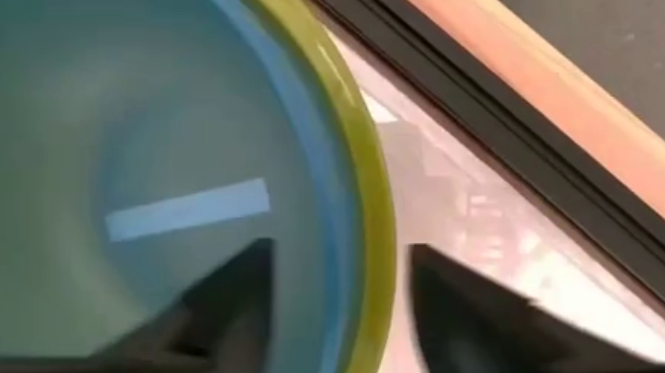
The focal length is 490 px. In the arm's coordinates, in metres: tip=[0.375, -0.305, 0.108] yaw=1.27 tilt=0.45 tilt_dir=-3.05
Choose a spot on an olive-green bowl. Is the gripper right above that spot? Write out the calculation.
Olive-green bowl: at (372, 228)
Going straight down, the gripper lands at: (344, 257)
Offset right in the picture ≈ 0.006 m
Offset up in the picture ≈ 0.007 m
Picture right, in the arm's axes = (cos(yaw), sin(yaw)) = (cos(1.27), sin(1.27)) = (0.296, 0.955)
Picture up, in the arm's axes = (-sin(yaw), cos(yaw)) = (-0.955, 0.296)
Move = offset right × picture right + offset up × picture up = 0.006 × (0.296, 0.955) + 0.007 × (-0.955, 0.296) = (-0.005, 0.008) m
New position = tip + move = (0.375, -0.305) + (-0.005, 0.008) = (0.370, -0.297) m
Distance to move = √((-0.005)² + 0.008²) = 0.009 m
Lined up (within 0.02 m)? 0.009 < 0.02, so yes
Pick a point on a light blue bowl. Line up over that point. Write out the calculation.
Light blue bowl: at (80, 160)
Going straight down, the gripper lands at: (344, 257)
Offset right in the picture ≈ -0.095 m
Offset up in the picture ≈ 0.027 m
Picture right, in the arm's axes = (cos(yaw), sin(yaw)) = (cos(1.27), sin(1.27)) = (0.296, 0.955)
Picture up, in the arm's axes = (-sin(yaw), cos(yaw)) = (-0.955, 0.296)
Move = offset right × picture right + offset up × picture up = -0.095 × (0.296, 0.955) + 0.027 × (-0.955, 0.296) = (-0.054, -0.083) m
New position = tip + move = (0.375, -0.305) + (-0.054, -0.083) = (0.321, -0.388) m
Distance to move = √((-0.054)² + (-0.083)²) = 0.099 m
Lined up before moving (within 0.02 m)? 0.099 ≥ 0.02, so no
